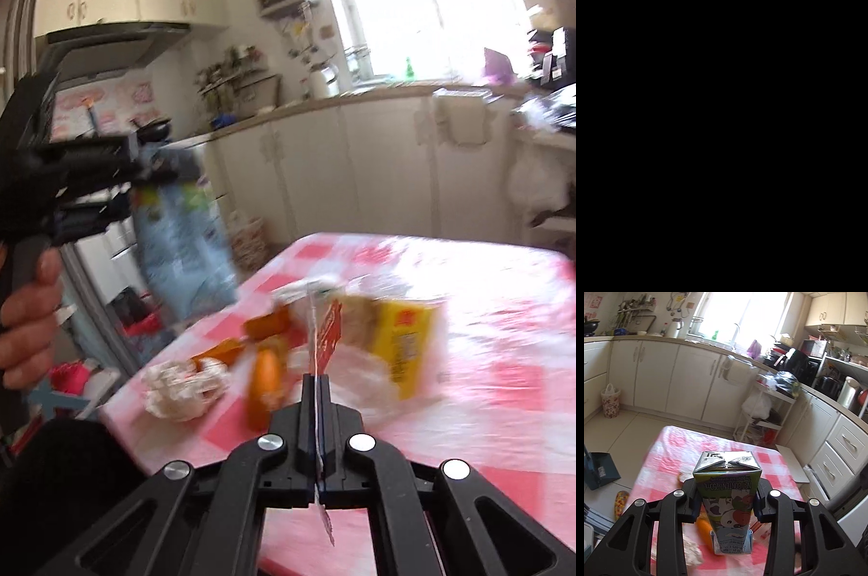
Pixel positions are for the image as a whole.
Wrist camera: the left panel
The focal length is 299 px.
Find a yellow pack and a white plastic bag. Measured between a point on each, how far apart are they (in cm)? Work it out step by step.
Yellow pack: at (401, 346), depth ≈ 23.9 cm
White plastic bag: at (360, 375), depth ≈ 23.1 cm
Gap in the image plane ≈ 4.2 cm
Depth gap = 23.9 - 23.1 = 0.8 cm
Total distance = sqrt(gap in the image plane^2 + depth gap^2) = sqrt(4.2^2 + 0.8^2) = 4.3 cm
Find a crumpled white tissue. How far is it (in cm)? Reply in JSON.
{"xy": [181, 391], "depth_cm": 23.3}
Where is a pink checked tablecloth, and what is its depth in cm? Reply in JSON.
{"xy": [510, 326], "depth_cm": 27.2}
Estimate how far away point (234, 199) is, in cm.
154.1
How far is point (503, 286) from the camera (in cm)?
33.2
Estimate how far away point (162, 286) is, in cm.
16.8
